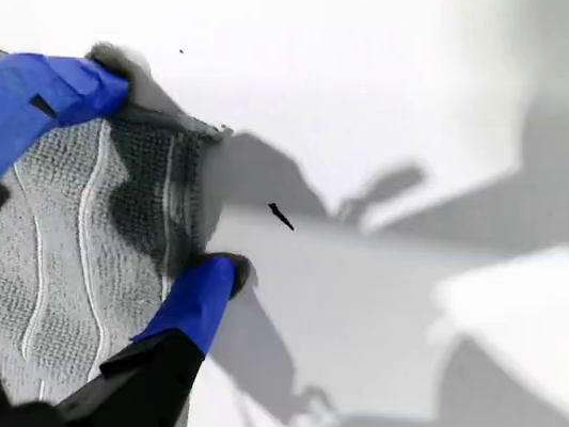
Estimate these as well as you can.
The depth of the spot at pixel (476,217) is 9.9 cm.
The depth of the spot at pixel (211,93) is 10.9 cm.
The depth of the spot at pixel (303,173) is 10.9 cm.
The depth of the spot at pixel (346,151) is 10.4 cm.
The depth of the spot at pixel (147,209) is 12.7 cm.
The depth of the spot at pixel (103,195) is 13.0 cm.
